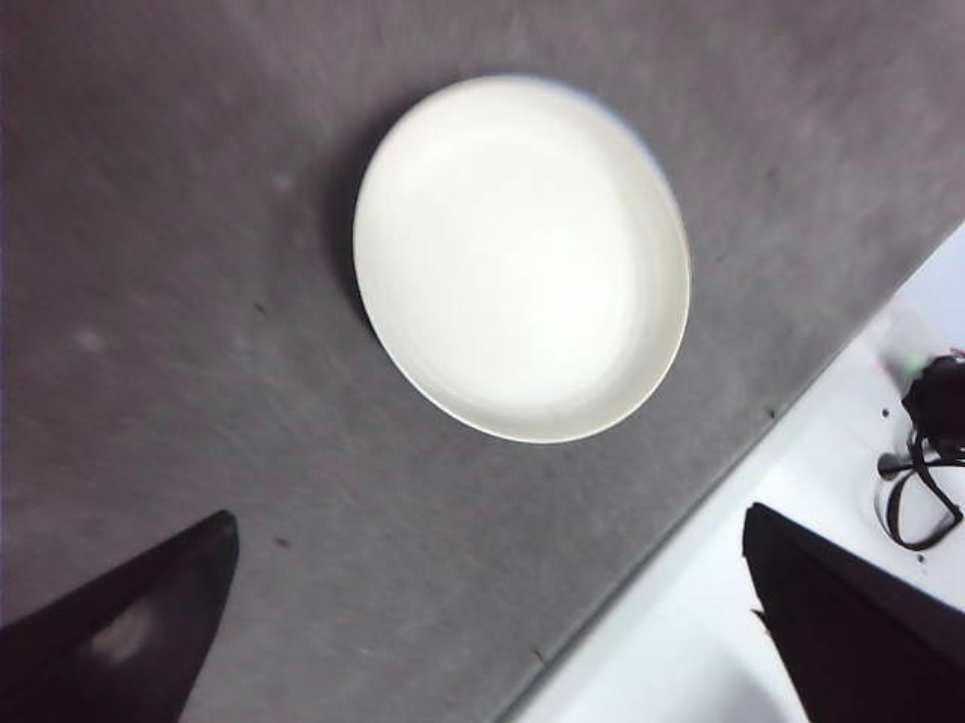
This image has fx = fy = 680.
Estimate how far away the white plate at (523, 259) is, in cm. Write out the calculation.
Physical size ≈ 20.5 cm
Edges: (450, 86), (594, 432)
Apparent size = sqrt((594 - 450)^2 + (432 - 86)^2) = 375 px
Depth = focal length * physical size / apparent size = 680 * 20.5 / 375 = 37.2 cm
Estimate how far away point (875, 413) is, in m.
0.481
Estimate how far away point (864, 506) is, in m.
0.472
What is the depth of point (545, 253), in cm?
40.4
